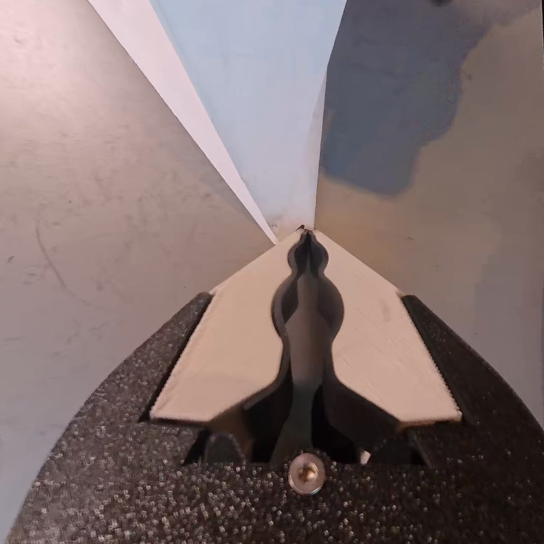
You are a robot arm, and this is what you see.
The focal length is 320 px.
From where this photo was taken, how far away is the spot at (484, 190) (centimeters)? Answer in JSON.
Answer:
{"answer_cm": 15.9}
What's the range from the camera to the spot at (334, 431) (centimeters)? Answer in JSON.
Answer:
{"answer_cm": 13.8}
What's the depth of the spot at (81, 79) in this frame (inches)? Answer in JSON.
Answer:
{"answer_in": 6.5}
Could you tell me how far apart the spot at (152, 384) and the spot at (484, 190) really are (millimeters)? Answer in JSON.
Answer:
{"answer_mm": 177}
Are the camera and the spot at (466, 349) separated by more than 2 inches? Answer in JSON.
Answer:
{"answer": true}
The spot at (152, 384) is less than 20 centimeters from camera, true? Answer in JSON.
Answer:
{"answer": true}
